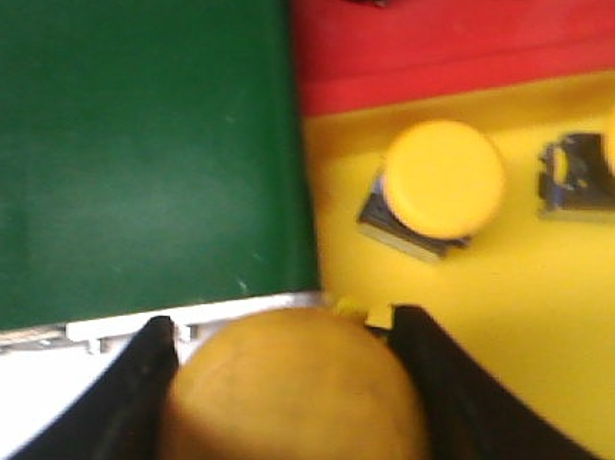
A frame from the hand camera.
Which half of the picture (right or left) would you mask so that the yellow button at 444,175 disappears?

Right.

Which side edge of the image, right or left, would the yellow tray at 608,325 reach first if pushed sideways along the shortest route out?

Right.

